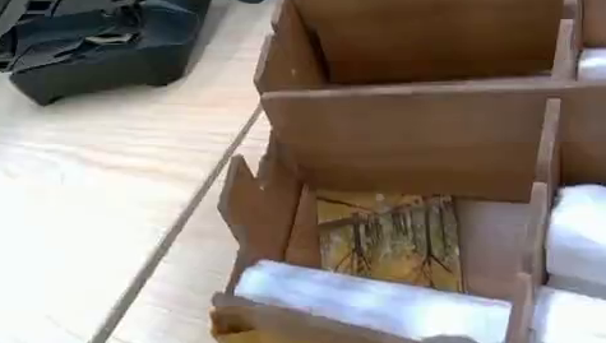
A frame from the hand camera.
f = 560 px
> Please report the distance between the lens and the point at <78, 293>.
0.301 meters
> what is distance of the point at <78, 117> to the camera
0.456 meters
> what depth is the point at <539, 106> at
0.163 meters
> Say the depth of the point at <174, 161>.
0.367 meters
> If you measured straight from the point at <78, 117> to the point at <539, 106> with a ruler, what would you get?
0.390 meters
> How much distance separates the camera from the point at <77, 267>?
0.319 meters
